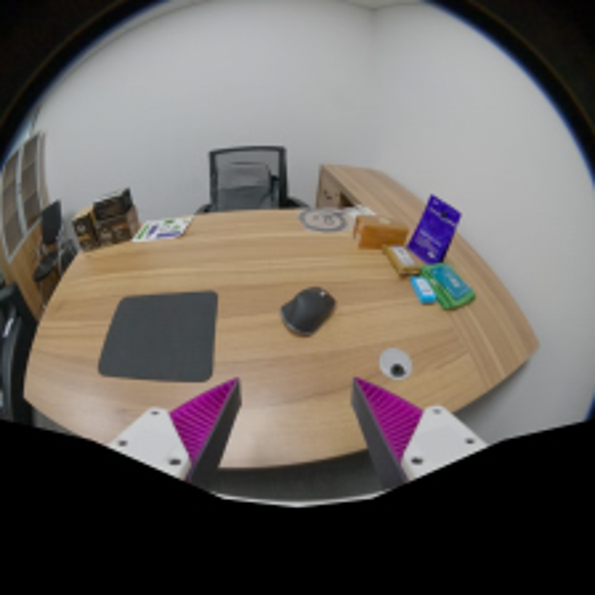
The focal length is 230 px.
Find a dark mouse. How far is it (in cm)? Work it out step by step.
Pixel: (304, 314)
Edge pixels: (295, 298), (319, 322)
Size in the image = sqrt((319 - 295)^2 + (322 - 298)^2) = 34 px
Physical size: about 6.2 cm
Distance from the camera = focal length * physical size / size in the image = 230 * 6.2 / 34 = 41.9 cm
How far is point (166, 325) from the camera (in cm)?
40.2
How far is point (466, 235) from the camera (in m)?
0.838
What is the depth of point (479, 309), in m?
0.513
